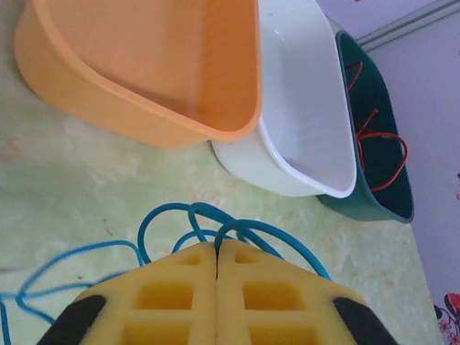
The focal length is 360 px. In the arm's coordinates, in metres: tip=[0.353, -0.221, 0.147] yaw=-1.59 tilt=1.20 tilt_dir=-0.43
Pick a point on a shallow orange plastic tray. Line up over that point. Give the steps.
Shallow orange plastic tray: at (136, 37)
Where the gripper would land: (24, 274)
Error right in the image ≈ 0.035 m
Error up in the image ≈ 0.177 m
Image right, in the arm's axes = (cos(yaw), sin(yaw)) = (cos(-1.59), sin(-1.59)) = (-0.019, -1.000)
Image up, in the arm's axes = (-sin(yaw), cos(yaw)) = (1.000, -0.019)
Move = error right × image right + error up × image up = 0.035 × (-0.019, -1.000) + 0.177 × (1.000, -0.019) = (0.176, -0.038) m
New position = tip + move = (0.353, -0.221) + (0.176, -0.038) = (0.529, -0.259) m
Distance to move = √(0.176² + (-0.038)²) = 0.180 m
Lined up to begin with (within 0.02 m)? 0.180 ≥ 0.02, so no
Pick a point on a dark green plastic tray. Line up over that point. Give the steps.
Dark green plastic tray: at (377, 208)
Where the gripper would land: (24, 274)
Error right in the image ≈ 0.313 m
Error up in the image ≈ 0.092 m
Image right, in the arm's axes = (cos(yaw), sin(yaw)) = (cos(-1.59), sin(-1.59)) = (-0.019, -1.000)
Image up, in the arm's axes = (-sin(yaw), cos(yaw)) = (1.000, -0.019)
Move = error right × image right + error up × image up = 0.313 × (-0.019, -1.000) + 0.092 × (1.000, -0.019) = (0.086, -0.315) m
New position = tip + move = (0.353, -0.221) + (0.086, -0.315) = (0.439, -0.536) m
Distance to move = √(0.086² + (-0.315)²) = 0.327 m
Lined up to begin with (within 0.02 m)? 0.327 ≥ 0.02, so no
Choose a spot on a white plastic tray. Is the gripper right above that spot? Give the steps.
White plastic tray: at (298, 153)
Where the gripper would land: (24, 274)
Error right in the image ≈ 0.254 m
Error up in the image ≈ 0.152 m
Image right, in the arm's axes = (cos(yaw), sin(yaw)) = (cos(-1.59), sin(-1.59)) = (-0.019, -1.000)
Image up, in the arm's axes = (-sin(yaw), cos(yaw)) = (1.000, -0.019)
Move = error right × image right + error up × image up = 0.254 × (-0.019, -1.000) + 0.152 × (1.000, -0.019) = (0.147, -0.257) m
New position = tip + move = (0.353, -0.221) + (0.147, -0.257) = (0.500, -0.478) m
Distance to move = √(0.147² + (-0.257)²) = 0.296 m
Lined up (within 0.02 m)? 0.296 ≥ 0.02, so no
